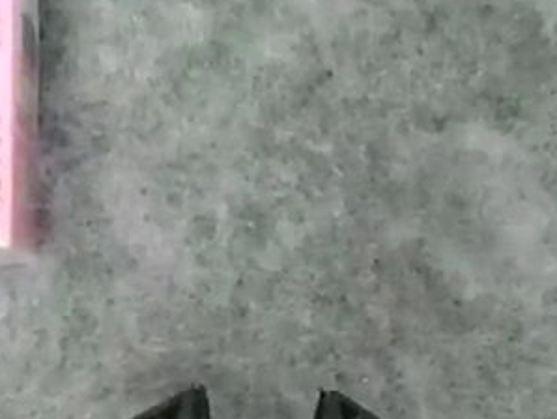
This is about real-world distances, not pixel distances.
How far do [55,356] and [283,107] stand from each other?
0.055 meters

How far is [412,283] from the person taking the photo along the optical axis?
0.140 meters

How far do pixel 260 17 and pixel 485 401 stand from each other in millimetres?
74

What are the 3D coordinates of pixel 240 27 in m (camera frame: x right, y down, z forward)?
(-0.006, -0.030, 0.143)

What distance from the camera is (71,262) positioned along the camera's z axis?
134mm

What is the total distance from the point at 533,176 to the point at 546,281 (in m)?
0.018

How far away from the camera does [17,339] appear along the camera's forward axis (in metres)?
0.131

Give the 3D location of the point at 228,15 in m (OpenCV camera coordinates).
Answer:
(-0.008, -0.032, 0.143)

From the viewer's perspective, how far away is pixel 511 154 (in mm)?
146

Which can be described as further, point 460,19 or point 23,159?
point 460,19

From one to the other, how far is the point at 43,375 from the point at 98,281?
0.017m

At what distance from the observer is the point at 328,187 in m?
0.141

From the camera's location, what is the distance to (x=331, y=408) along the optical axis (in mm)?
120

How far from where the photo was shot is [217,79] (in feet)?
0.462

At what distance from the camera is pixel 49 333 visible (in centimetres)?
13.2

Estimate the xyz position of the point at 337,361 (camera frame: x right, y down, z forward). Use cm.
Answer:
(1.0, 2.5, 13.7)

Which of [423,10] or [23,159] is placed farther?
[423,10]

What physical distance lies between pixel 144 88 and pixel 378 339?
5.6cm

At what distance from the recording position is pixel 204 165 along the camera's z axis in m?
0.139
